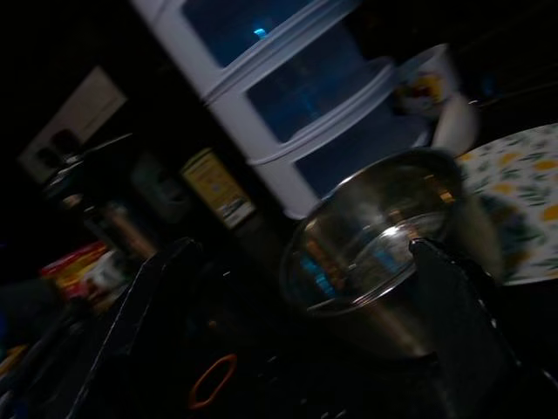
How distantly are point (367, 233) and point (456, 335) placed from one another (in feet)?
0.84

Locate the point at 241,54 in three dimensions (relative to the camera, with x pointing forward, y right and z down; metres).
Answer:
(0.400, -0.045, -0.173)

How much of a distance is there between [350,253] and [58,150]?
756 millimetres

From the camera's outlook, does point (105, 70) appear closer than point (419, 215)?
No

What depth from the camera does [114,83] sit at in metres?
0.73

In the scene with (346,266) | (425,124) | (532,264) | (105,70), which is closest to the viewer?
(532,264)

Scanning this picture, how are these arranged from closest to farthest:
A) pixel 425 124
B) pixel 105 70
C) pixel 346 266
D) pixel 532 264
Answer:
pixel 532 264 < pixel 346 266 < pixel 425 124 < pixel 105 70

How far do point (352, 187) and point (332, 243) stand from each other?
0.06 meters

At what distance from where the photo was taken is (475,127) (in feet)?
1.31

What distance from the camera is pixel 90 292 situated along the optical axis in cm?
73.7

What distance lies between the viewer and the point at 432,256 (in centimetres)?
9.6

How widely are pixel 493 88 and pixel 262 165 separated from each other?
13.46 inches

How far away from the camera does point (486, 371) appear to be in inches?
2.64

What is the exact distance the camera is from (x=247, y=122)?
1.455 ft

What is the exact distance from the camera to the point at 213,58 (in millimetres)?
414

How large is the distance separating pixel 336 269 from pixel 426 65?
32.9cm

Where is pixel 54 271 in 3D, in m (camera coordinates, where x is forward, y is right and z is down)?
(0.758, -0.486, 0.134)

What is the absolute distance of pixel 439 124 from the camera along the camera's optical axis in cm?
41.0

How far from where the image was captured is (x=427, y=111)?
0.50 m

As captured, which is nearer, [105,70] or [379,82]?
[379,82]

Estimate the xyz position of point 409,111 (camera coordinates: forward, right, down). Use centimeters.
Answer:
(51.2, 18.3, -14.0)

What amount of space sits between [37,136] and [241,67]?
64.5 cm

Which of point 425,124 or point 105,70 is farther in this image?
point 105,70
